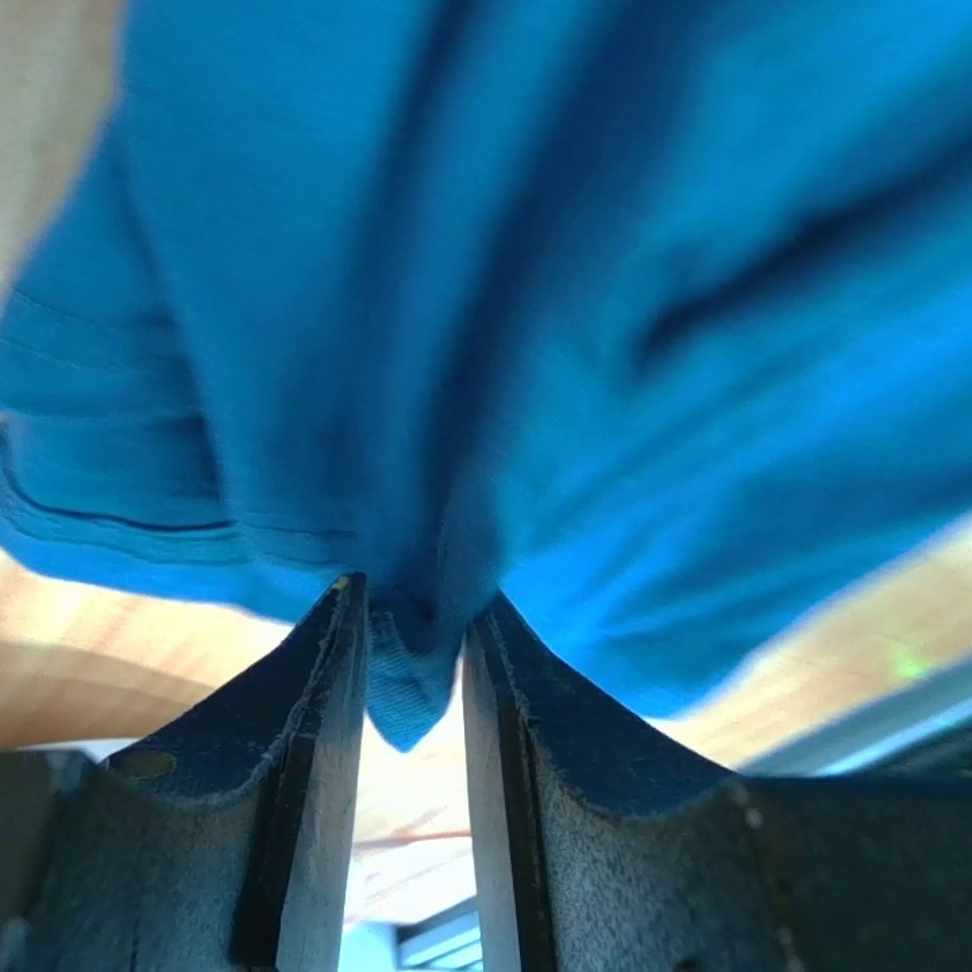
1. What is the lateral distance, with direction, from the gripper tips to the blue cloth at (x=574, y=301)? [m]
0.023 m to the right
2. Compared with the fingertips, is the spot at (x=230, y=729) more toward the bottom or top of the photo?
bottom
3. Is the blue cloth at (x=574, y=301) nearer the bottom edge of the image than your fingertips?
no
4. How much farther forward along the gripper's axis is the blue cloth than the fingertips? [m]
0.024 m
